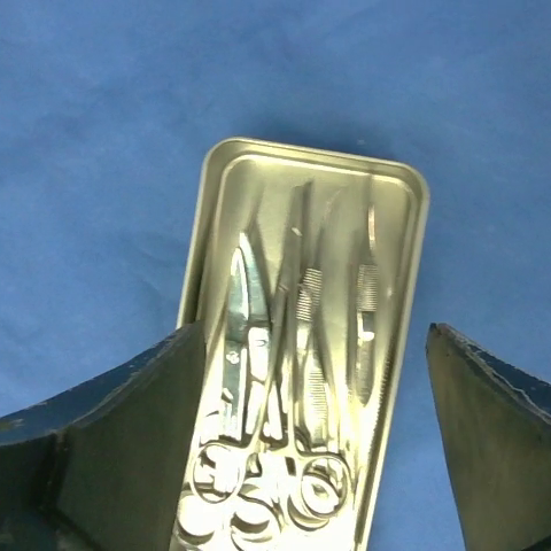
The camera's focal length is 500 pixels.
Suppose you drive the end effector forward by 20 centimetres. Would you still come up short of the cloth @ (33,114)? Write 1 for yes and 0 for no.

0

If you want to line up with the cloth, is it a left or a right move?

left

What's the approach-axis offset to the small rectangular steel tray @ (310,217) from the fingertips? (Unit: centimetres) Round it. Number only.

7

